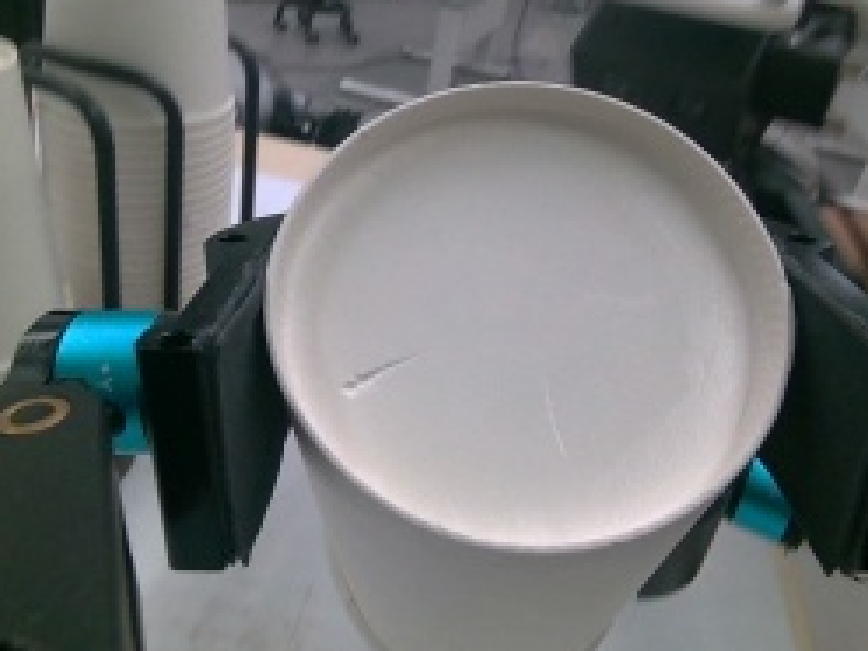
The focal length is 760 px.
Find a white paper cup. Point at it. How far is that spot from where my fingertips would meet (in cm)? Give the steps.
Where the fingertips would meet: pixel (510, 304), depth ≈ 11.2 cm
White paper cup: pixel (530, 306), depth ≈ 8.3 cm
Ahead = object depth - fingertip depth = 8.3 - 11.2 = -2.9 cm
Right of the fingertips ≈ -0.1 cm
Down from the fingertips ≈ -0.2 cm
Total distance = sqrt(ahead^2 + right^2 + down^2) = sqrt((-2.9)^2 + (-0.1)^2 + (-0.2)^2) = 2.9 cm
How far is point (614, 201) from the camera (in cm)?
8.7
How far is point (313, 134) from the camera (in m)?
2.036
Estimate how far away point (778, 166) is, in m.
0.185
